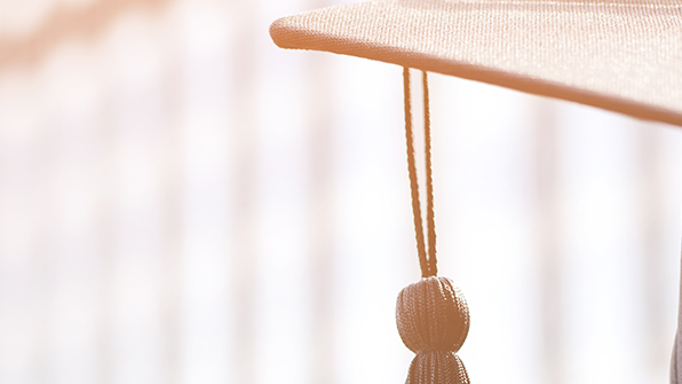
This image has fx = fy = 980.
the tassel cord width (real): 0.7 centimeters.
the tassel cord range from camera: 26.3 centimeters.
